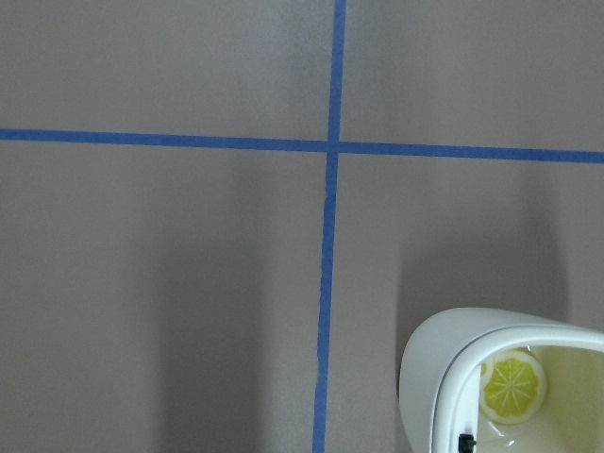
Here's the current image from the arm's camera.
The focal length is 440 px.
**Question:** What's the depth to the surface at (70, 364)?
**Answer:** About 37.5 cm

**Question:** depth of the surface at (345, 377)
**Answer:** About 36.9 cm

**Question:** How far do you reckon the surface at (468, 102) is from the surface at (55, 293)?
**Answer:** About 39.5 cm

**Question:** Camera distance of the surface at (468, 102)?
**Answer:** About 37.8 cm

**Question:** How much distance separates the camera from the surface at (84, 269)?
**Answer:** About 37.9 cm

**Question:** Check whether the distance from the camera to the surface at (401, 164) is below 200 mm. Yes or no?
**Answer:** No

